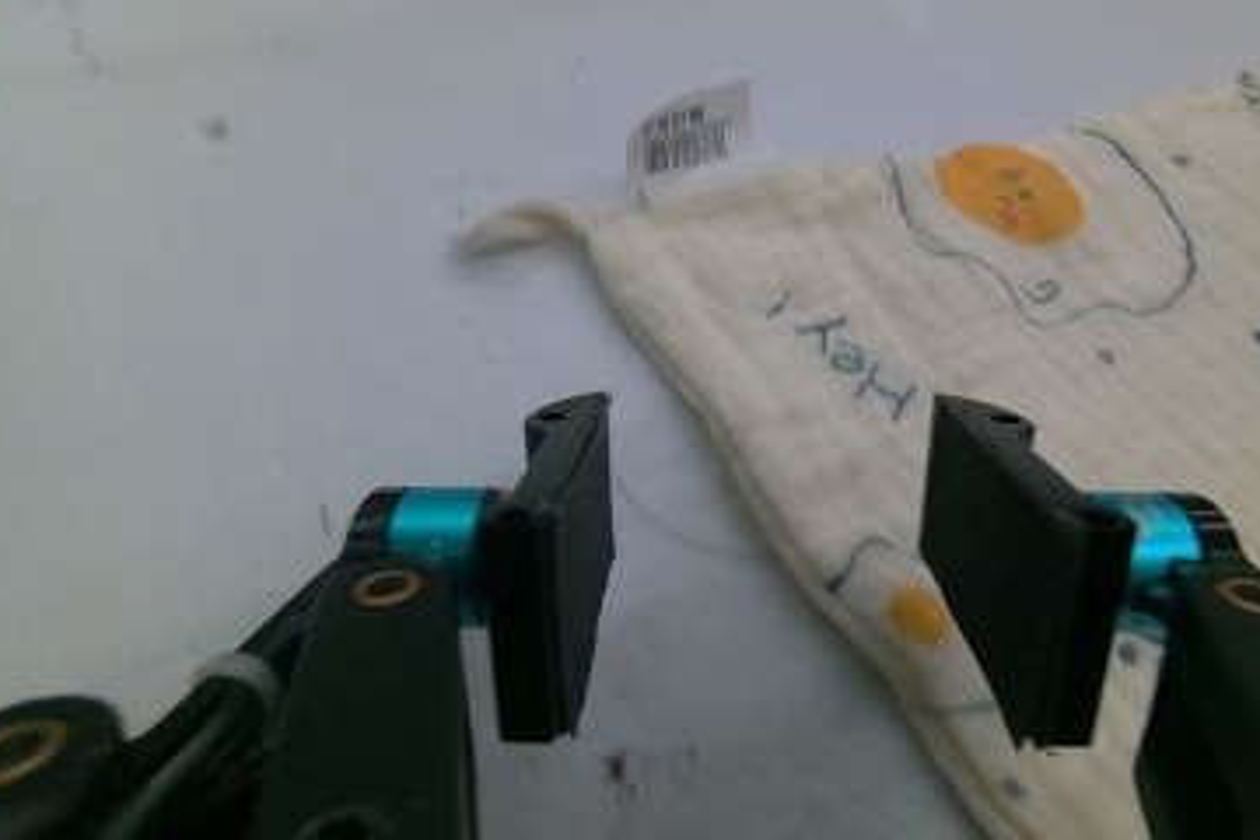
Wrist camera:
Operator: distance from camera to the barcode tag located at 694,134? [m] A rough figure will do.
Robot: 0.18
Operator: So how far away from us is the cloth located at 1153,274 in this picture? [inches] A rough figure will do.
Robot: 7
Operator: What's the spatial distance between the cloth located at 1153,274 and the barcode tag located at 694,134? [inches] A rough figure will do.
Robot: 4
